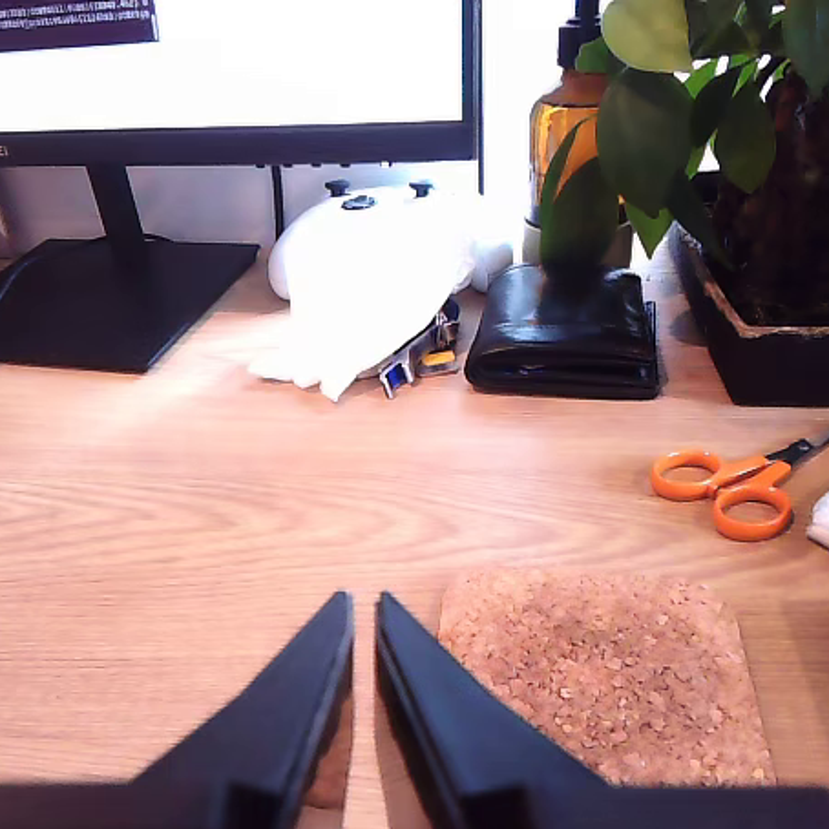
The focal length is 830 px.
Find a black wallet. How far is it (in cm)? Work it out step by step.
Position in the image: (563, 333)
Opposite edges: (479, 327), (654, 336)
Apparent size = √((654 - 479)² + (336 - 327)²) = 175 px
Actual size ≈ 8.8 cm
Distance from the camera = focal length · actual size / apparent size = 830 · 8.8 / 175 = 41.7 cm
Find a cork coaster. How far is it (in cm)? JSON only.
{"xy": [623, 667], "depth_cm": 27.1}
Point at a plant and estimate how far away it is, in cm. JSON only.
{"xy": [745, 86], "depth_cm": 35.8}
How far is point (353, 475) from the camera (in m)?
0.383
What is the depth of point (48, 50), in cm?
43.4
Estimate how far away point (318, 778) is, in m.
0.092
